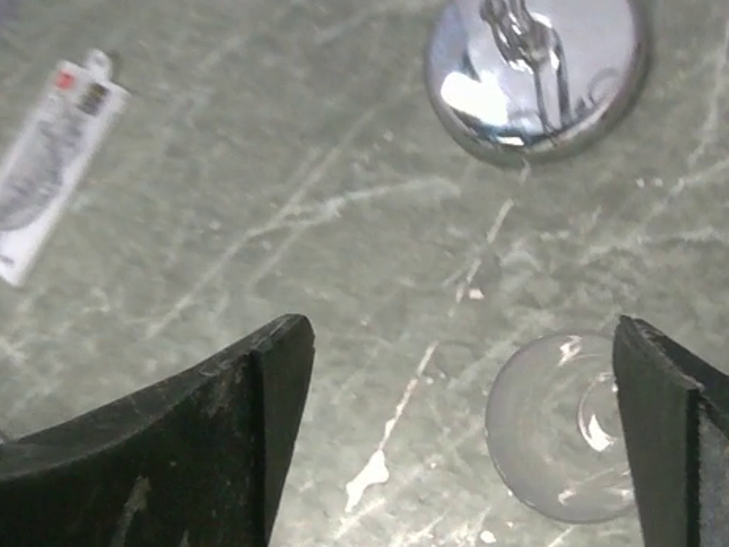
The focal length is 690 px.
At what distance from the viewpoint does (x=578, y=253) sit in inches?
15.66

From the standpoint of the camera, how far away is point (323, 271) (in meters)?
0.471

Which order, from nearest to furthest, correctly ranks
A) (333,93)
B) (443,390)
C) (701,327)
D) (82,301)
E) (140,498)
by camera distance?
(140,498)
(701,327)
(443,390)
(333,93)
(82,301)

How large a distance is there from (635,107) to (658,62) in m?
0.033

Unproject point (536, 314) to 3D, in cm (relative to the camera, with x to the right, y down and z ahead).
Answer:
(10.4, 2.5, 40.2)

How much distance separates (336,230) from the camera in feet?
1.552

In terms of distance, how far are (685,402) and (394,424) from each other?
0.352 m

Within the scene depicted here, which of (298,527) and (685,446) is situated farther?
(298,527)

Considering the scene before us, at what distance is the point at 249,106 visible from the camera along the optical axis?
1.724 feet

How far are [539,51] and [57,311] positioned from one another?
1.332 feet

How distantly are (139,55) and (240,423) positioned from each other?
53.7 cm

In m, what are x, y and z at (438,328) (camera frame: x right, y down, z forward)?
(0.047, 0.034, 0.428)

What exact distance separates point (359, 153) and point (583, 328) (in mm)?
196

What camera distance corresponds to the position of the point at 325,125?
19.43 inches

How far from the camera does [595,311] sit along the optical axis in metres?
0.386

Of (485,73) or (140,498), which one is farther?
(485,73)

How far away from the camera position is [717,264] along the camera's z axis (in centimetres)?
36.1

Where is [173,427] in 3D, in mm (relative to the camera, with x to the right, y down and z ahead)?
(-23, 19, 92)

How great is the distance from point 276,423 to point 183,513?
0.037 metres

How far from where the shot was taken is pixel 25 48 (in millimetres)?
641

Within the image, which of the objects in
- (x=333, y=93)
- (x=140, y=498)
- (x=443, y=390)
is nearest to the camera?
(x=140, y=498)

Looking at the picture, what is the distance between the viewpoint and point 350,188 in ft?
1.559

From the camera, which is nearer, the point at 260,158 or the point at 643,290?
the point at 643,290
